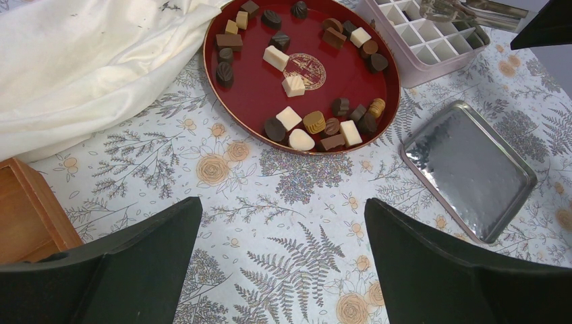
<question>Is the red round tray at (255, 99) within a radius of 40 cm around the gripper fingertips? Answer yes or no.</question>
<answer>Yes.</answer>
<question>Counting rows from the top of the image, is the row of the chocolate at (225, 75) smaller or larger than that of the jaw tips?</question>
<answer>Smaller.</answer>
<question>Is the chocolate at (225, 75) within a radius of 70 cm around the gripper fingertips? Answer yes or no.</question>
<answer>Yes.</answer>
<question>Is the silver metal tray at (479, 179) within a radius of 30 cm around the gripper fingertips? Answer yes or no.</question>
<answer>No.</answer>
